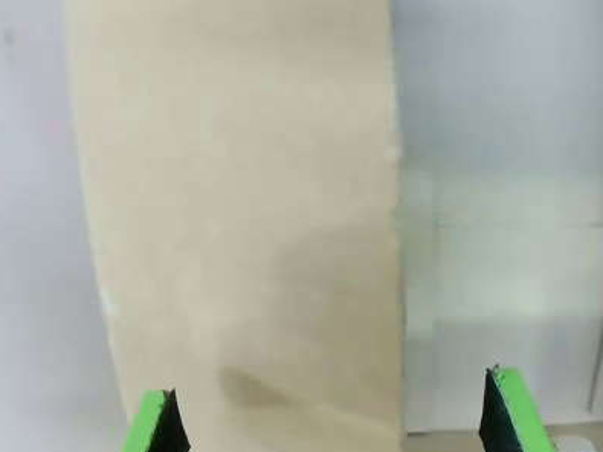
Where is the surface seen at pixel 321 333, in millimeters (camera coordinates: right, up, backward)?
(5, -28, -141)

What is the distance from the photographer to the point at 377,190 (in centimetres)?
12.2

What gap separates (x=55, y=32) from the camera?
275 mm

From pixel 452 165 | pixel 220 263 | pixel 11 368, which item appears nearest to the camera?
pixel 220 263

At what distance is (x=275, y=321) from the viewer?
149 millimetres

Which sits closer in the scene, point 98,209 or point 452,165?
point 98,209

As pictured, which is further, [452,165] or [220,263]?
[452,165]

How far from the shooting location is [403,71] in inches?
10.18

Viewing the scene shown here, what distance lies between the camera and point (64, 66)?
28.0cm

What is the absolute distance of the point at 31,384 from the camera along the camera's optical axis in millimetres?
342

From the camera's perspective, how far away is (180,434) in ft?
0.43

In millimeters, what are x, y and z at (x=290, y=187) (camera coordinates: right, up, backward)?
(-3, 10, -135)

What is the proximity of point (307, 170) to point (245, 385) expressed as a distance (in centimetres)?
7.2

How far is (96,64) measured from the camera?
16.6cm

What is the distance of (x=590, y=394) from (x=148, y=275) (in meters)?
0.26

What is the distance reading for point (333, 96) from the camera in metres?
0.12

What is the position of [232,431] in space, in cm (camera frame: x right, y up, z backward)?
(-2.2, -6.8, -17.4)

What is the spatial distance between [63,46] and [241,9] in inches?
7.60

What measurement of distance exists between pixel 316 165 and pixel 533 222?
181 mm

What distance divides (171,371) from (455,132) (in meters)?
0.17

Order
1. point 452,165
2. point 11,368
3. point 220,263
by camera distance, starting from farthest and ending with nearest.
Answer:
point 11,368, point 452,165, point 220,263

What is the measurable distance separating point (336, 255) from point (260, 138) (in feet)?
0.11

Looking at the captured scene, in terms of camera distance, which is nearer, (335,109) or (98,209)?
(335,109)
